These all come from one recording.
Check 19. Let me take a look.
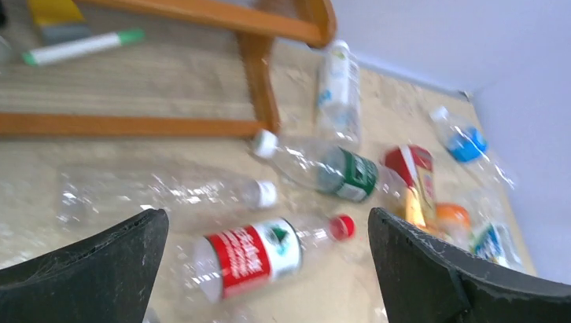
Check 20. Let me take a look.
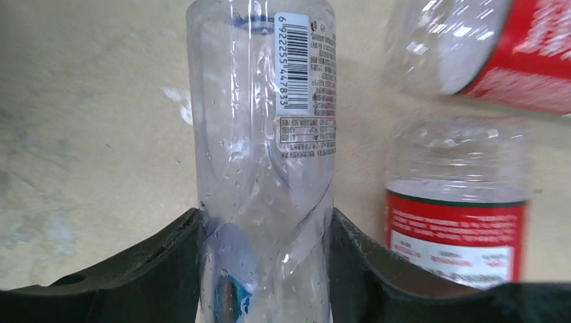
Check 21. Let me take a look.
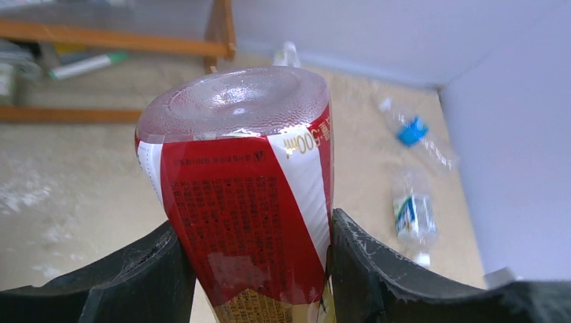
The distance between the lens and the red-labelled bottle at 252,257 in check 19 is 31.8 cm.
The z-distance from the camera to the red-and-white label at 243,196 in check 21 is 9.3 cm.
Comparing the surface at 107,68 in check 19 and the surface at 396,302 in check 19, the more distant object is the surface at 107,68 in check 19.
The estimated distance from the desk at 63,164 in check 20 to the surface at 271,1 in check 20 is 18.6 cm.
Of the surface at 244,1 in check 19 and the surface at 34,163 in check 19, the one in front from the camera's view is the surface at 34,163 in check 19.
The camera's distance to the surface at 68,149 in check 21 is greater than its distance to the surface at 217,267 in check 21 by 41.1 cm.
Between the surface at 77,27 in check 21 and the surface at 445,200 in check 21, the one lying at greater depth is the surface at 445,200 in check 21.
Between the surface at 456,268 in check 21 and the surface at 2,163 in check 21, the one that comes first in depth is the surface at 2,163 in check 21.
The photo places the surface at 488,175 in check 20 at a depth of 13.9 cm.
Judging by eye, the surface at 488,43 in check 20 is 13.3 cm from the camera.
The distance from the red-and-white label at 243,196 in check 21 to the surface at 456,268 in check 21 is 76.2 cm.
